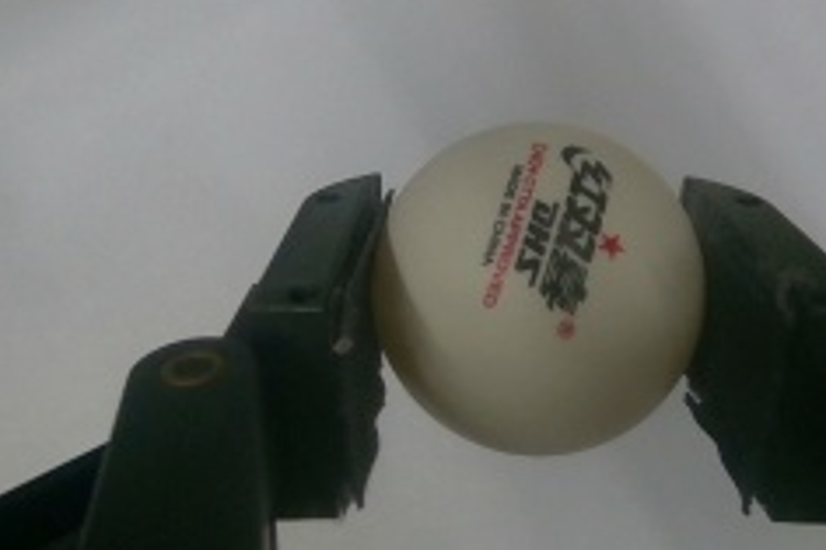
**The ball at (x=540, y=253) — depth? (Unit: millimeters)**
84 mm

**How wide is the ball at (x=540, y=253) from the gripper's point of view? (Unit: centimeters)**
3.8 cm

